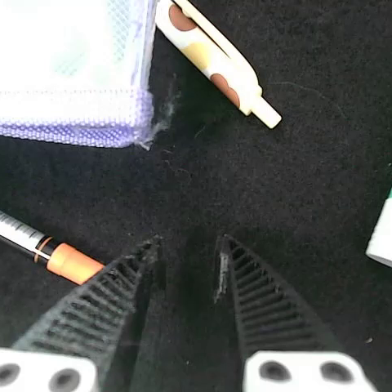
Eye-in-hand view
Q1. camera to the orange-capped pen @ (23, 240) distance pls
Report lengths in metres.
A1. 0.133 m or so.

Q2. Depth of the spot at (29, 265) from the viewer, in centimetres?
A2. Somewhere near 14.2 cm.

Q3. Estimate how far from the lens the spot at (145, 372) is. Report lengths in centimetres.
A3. The depth is 14.1 cm.

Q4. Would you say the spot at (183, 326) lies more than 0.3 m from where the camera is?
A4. No

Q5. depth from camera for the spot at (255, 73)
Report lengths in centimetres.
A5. About 14.6 cm from the camera.

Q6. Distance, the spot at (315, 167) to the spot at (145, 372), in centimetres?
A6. roughly 10.2 cm

